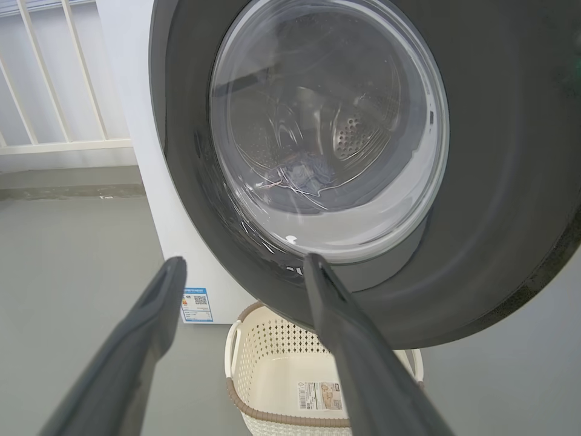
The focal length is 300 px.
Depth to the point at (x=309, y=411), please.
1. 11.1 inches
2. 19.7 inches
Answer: 2.
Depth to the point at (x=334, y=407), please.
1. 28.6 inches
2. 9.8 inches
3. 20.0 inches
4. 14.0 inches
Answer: 3.
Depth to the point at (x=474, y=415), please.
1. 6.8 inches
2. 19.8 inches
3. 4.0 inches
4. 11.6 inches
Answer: 2.
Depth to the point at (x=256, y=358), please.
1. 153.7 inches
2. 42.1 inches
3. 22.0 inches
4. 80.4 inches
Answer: 3.
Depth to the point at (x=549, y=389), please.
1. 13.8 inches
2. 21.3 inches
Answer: 2.
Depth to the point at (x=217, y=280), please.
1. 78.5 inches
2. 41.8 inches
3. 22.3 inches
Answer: 3.
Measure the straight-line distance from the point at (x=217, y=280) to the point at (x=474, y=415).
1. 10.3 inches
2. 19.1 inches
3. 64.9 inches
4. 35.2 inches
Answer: 2.
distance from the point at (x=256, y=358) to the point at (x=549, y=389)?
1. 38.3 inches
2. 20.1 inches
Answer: 2.
